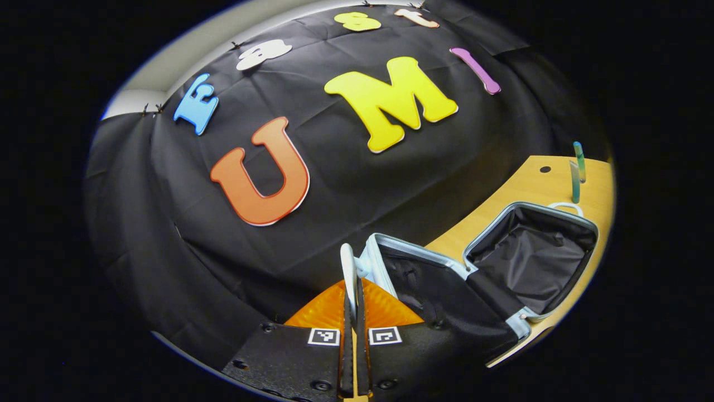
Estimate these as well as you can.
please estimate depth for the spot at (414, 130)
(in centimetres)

The spot at (414, 130) sits about 43 cm away.

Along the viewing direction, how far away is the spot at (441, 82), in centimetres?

I'd say 40 cm.

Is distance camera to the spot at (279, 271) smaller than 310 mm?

no

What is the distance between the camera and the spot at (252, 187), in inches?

Its depth is about 17 in.

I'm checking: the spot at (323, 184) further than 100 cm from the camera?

no

